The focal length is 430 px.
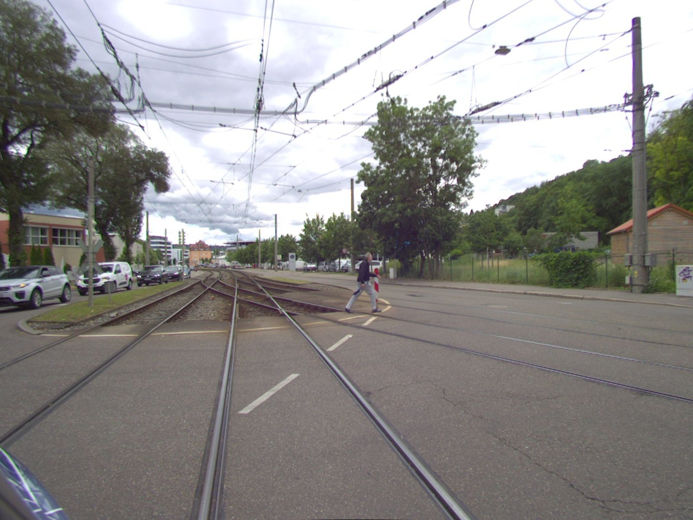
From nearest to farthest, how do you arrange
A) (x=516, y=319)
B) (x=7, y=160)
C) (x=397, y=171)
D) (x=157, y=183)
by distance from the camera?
1. (x=516, y=319)
2. (x=7, y=160)
3. (x=397, y=171)
4. (x=157, y=183)

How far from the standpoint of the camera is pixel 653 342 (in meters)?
7.11

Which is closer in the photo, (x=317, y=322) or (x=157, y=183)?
(x=317, y=322)

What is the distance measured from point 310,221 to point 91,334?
6221cm

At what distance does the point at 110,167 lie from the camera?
135 ft

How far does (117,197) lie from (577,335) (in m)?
42.6

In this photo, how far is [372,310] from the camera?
40.7ft

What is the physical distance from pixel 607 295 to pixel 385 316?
1030 centimetres

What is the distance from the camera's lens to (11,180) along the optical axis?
82.4 ft

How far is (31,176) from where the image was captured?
83.7 feet

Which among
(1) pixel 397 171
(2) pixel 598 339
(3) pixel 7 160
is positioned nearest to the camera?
(2) pixel 598 339

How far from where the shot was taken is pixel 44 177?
2568 cm

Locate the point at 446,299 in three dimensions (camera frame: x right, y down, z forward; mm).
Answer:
(3701, 1423, 15838)

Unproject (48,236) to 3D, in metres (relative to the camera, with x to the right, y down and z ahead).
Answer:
(-31.71, -2.47, 47.24)

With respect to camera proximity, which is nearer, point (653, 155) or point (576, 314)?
point (576, 314)

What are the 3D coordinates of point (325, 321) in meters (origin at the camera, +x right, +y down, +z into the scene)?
(-0.49, 1.45, 10.59)

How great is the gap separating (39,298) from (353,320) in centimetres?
1306

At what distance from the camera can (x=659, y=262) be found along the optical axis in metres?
16.7

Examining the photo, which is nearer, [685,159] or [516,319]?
[516,319]

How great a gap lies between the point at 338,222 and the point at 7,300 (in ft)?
149

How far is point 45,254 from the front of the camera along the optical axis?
39589 mm

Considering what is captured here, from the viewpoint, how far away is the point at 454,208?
35.2 m

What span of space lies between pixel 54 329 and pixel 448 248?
27.3 m
